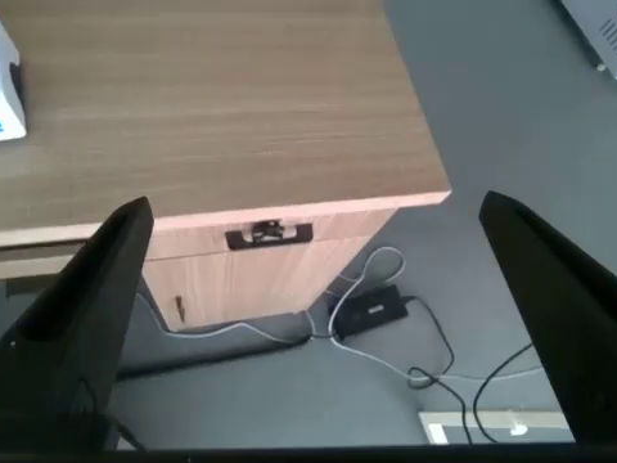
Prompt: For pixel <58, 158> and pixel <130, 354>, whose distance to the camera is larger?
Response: pixel <130, 354>

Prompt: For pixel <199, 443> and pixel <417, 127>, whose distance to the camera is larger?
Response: pixel <199, 443>

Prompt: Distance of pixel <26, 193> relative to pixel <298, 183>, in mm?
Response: 259 mm

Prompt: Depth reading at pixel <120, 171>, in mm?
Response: 395 mm

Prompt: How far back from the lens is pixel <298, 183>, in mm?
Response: 436 mm

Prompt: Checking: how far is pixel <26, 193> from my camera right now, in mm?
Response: 365 mm

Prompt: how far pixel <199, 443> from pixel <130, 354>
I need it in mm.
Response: 277 mm

